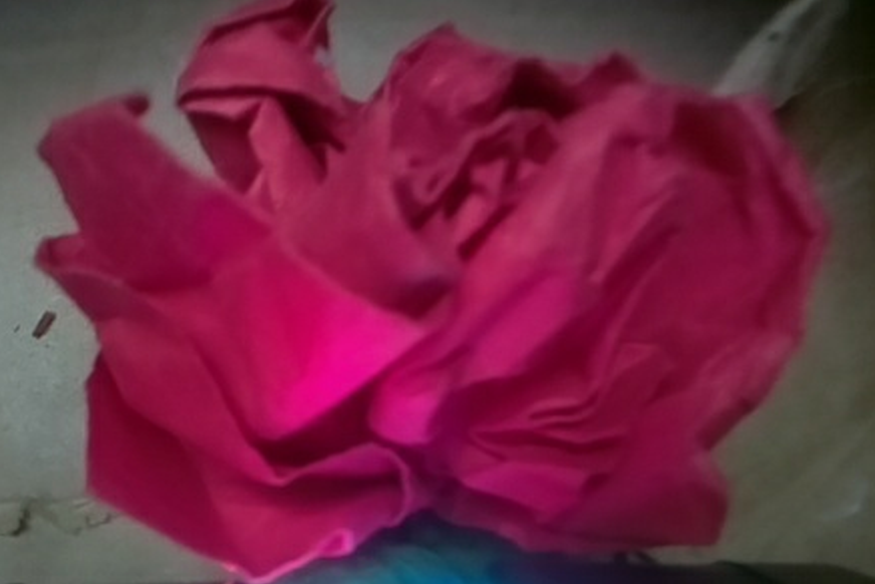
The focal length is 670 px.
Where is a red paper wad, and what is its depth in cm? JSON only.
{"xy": [432, 281], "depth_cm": 3.7}
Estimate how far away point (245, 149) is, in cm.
5.8
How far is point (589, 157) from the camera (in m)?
0.040
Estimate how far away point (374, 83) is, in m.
0.083
